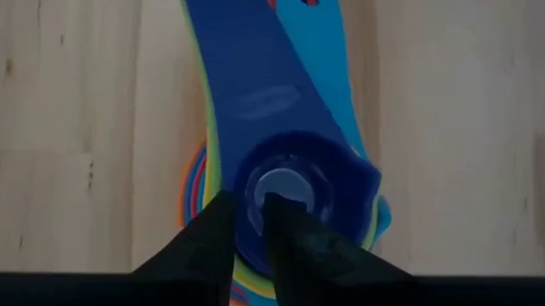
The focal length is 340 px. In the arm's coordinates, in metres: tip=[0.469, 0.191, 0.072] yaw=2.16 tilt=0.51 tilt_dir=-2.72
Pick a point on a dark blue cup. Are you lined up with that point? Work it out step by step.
Dark blue cup: at (307, 184)
Spot straight below the gripper: (251, 211)
Offset right in the picture ≈ 0.021 m
Offset up in the picture ≈ 0.009 m
Picture right, in the arm's axes = (cos(yaw), sin(yaw)) = (cos(2.16), sin(2.16)) = (-0.556, 0.831)
Picture up, in the arm's axes = (-sin(yaw), cos(yaw)) = (-0.831, -0.556)
Move = offset right · picture right + offset up · picture up = 0.021 · (-0.556, 0.831) + 0.009 · (-0.831, -0.556) = (-0.019, 0.012) m
New position = tip + move = (0.469, 0.191) + (-0.019, 0.012) = (0.450, 0.203) m
Length of the move = √((-0.019)² + 0.012²) = 0.022 m
Lined up (within 0.02 m)? 0.022 ≥ 0.02, so no
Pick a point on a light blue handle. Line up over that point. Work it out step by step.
Light blue handle: at (328, 54)
Spot straight below the gripper: (251, 211)
Offset right in the picture ≈ 0.031 m
Offset up in the picture ≈ 0.060 m
Picture right, in the arm's axes = (cos(yaw), sin(yaw)) = (cos(2.16), sin(2.16)) = (-0.556, 0.831)
Picture up, in the arm's axes = (-sin(yaw), cos(yaw)) = (-0.831, -0.556)
Move = offset right · picture right + offset up · picture up = 0.031 · (-0.556, 0.831) + 0.060 · (-0.831, -0.556) = (-0.067, -0.008) m
New position = tip + move = (0.469, 0.191) + (-0.067, -0.008) = (0.402, 0.183) m
Length of the move = √((-0.067)² + (-0.008)²) = 0.067 m
Lined up before the move (within 0.02 m)? 0.067 ≥ 0.02, so no
